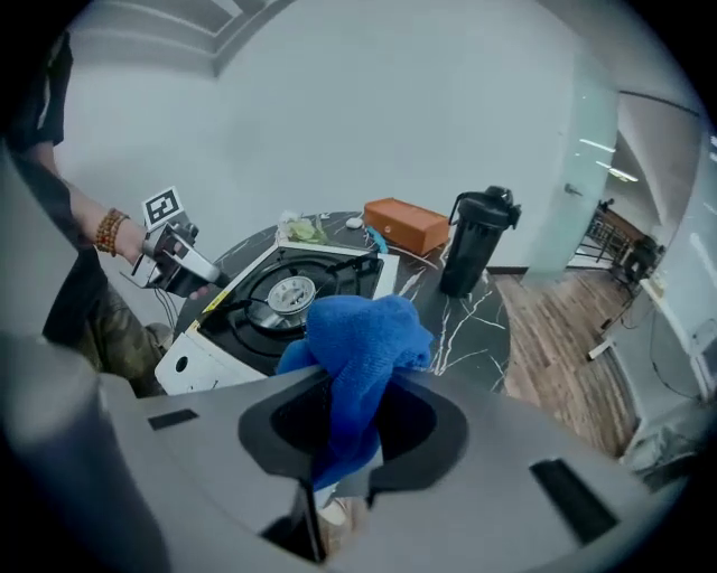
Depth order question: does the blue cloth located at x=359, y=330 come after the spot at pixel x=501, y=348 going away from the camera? no
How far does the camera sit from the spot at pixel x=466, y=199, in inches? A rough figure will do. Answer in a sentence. The camera sees the spot at pixel x=466, y=199 at a depth of 9 inches.
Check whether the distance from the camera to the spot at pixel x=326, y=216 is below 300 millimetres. no
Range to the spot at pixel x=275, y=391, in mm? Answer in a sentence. The distance between the lens and the spot at pixel x=275, y=391 is 64 millimetres.
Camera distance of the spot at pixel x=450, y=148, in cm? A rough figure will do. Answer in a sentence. The distance from the camera to the spot at pixel x=450, y=148 is 77 centimetres.
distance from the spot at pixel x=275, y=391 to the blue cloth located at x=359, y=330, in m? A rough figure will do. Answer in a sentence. The 3D distance between the spot at pixel x=275, y=391 and the blue cloth located at x=359, y=330 comes to 0.05 metres.
